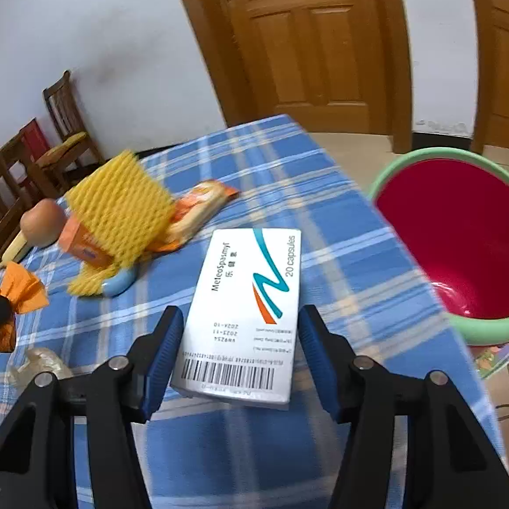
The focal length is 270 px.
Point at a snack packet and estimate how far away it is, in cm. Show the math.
Position in the image: (195, 208)
Opposite edges: (149, 251), (222, 183)
Apparent span = sqrt((222 - 149)^2 + (251 - 183)^2) = 100 px
Physical span ≈ 9.8 cm
Distance = focal length * physical span / apparent span = 270 * 9.8 / 100 = 26.5 cm
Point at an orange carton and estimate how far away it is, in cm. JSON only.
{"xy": [76, 240], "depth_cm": 20.6}
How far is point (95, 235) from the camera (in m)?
0.196
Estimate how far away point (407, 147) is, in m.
1.103
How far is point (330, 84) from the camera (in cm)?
121.8
